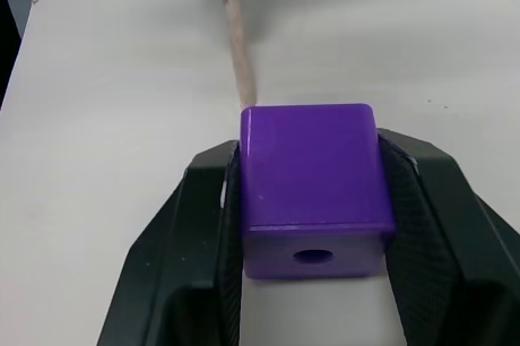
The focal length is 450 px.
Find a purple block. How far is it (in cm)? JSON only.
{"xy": [318, 221], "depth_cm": 7.7}
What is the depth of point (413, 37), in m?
0.134
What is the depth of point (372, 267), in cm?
9.1
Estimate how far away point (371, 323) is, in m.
0.091
